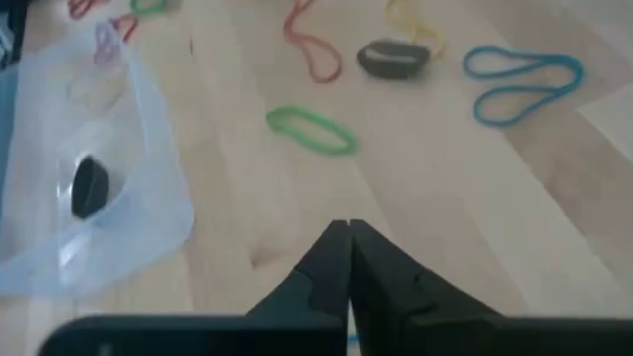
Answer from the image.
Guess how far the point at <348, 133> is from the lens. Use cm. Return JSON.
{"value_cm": 29}

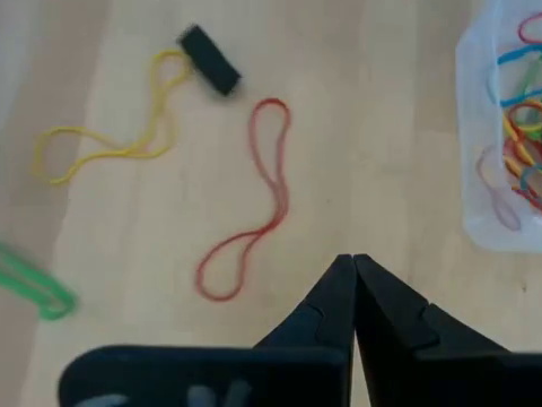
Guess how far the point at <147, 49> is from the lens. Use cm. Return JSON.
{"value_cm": 28}

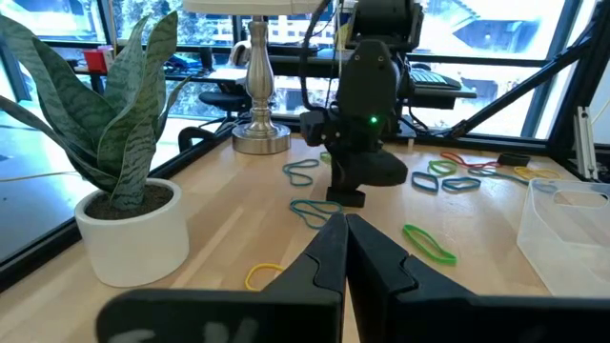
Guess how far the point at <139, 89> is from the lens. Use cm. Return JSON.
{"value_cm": 24}

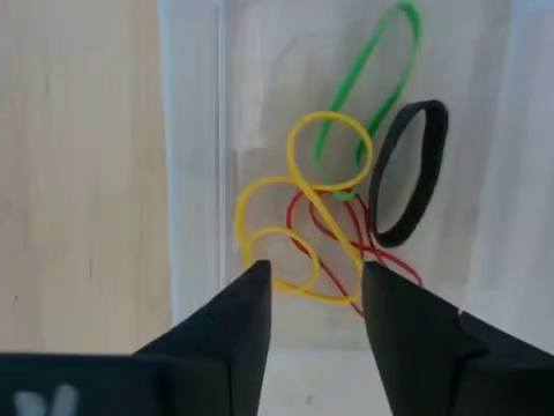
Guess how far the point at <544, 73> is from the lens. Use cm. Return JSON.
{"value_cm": 16}

